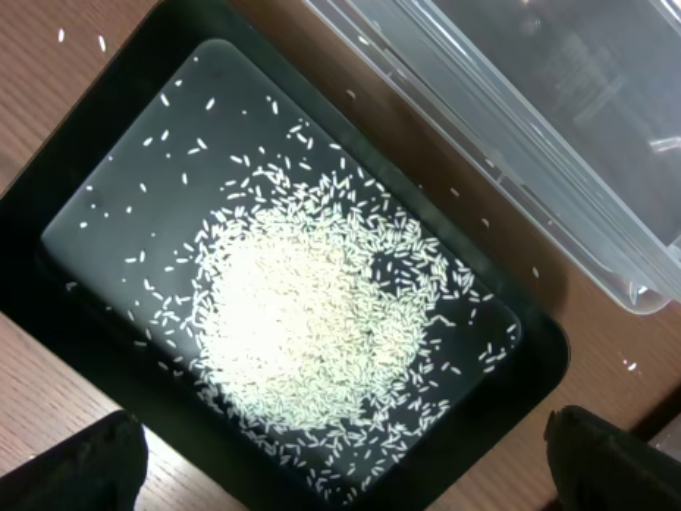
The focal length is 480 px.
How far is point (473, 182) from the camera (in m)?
0.27
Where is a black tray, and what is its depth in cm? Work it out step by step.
Pixel: (24, 269)
Endpoints: (68, 116), (459, 474)
Size in the image = sqrt((459 - 68)^2 + (474 - 116)^2) = 530 px
Actual size ≈ 27.8 cm
Distance from the camera = focal length * actual size / size in the image = 480 * 27.8 / 530 = 25.2 cm
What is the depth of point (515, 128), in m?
0.17
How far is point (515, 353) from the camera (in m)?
0.29
